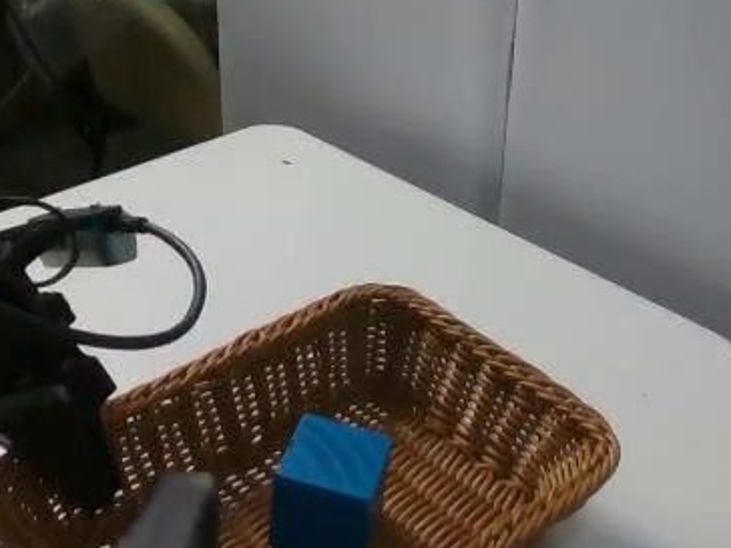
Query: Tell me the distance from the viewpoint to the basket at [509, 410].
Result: 69.9 cm
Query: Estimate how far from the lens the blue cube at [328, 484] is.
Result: 61.3 cm
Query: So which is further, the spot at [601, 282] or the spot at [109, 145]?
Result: the spot at [109, 145]
